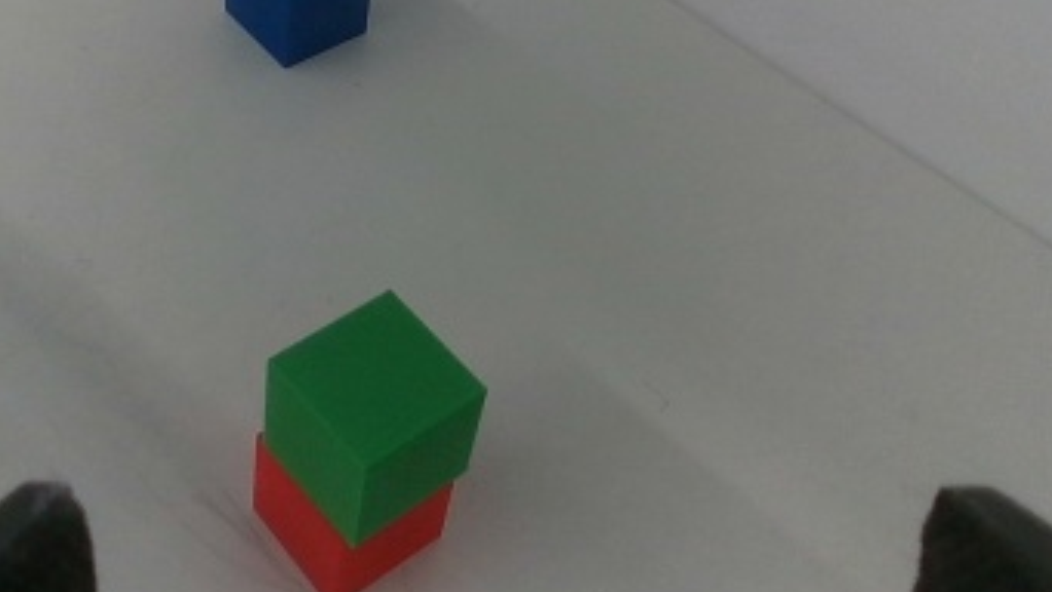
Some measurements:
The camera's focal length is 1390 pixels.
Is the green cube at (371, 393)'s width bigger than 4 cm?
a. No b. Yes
b. Yes
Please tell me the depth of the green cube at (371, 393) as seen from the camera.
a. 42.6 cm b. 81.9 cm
a. 42.6 cm
